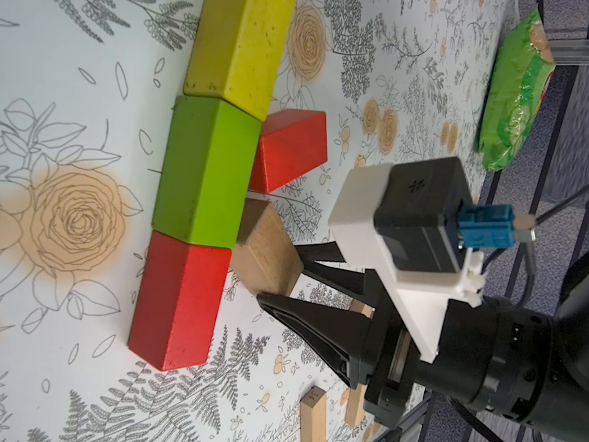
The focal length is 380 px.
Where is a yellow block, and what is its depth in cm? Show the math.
Location: (240, 33)
Edges: (199, 21), (285, 43)
Size in the image = √((285 - 199)² + (43 - 21)²) = 89 px
Physical size ≈ 4.0 cm
Distance = focal length × physical size / size in the image = 380 × 4.0 / 89 = 17.1 cm
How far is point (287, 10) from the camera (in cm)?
18.1
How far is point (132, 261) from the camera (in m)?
0.181
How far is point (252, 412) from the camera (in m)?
0.294
